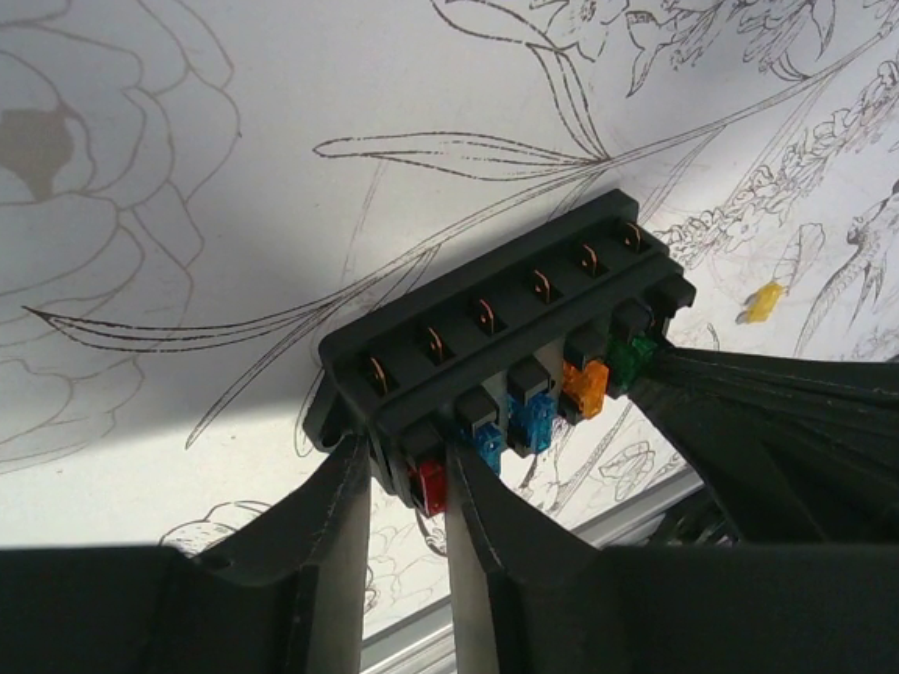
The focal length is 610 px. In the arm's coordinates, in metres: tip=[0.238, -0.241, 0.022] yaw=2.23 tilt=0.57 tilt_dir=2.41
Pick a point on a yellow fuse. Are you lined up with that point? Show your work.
Yellow fuse: at (765, 298)
Going straight down, the gripper lands at: (388, 448)
Offset right in the picture ≈ 0.203 m
Offset up in the picture ≈ -0.048 m (measured in the arm's xy plane; from this camera angle, the point appears above the landing spot)
Picture right, in the arm's axes = (cos(yaw), sin(yaw)) = (cos(2.23), sin(2.23)) = (-0.612, 0.790)
Picture up, in the arm's axes = (-sin(yaw), cos(yaw)) = (-0.790, -0.612)
Move = offset right * picture right + offset up * picture up = 0.203 * (-0.612, 0.790) + (-0.048) * (-0.790, -0.612) = (-0.086, 0.190) m
Target = tip + move = (0.238, -0.241) + (-0.086, 0.190) = (0.152, -0.051) m
Length of the move = sqrt((-0.086)^2 + 0.190^2) = 0.209 m
Lined up (within 0.02 m)? 0.209 >= 0.02, so no
